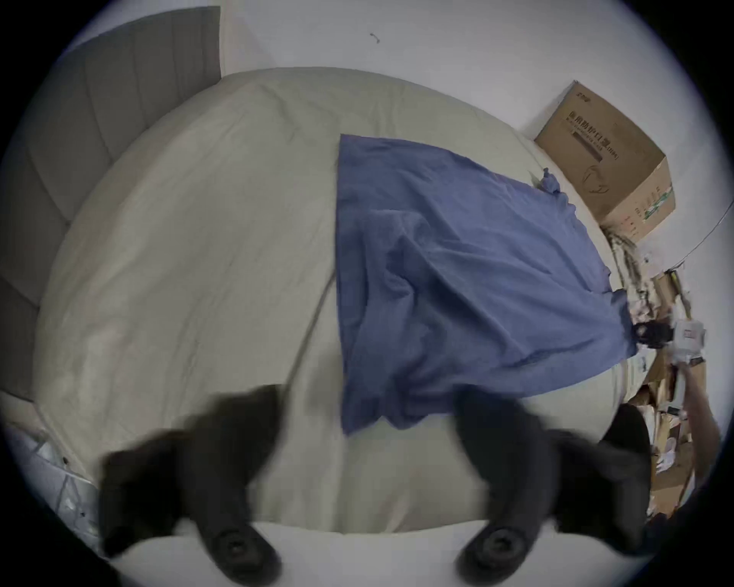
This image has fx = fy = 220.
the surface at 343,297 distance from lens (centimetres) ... 15.5
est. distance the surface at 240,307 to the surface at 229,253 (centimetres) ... 5.0
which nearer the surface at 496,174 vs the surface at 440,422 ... surface at 440,422
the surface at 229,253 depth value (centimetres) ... 15.1
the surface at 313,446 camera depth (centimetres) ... 11.1
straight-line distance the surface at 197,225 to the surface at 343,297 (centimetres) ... 15.6
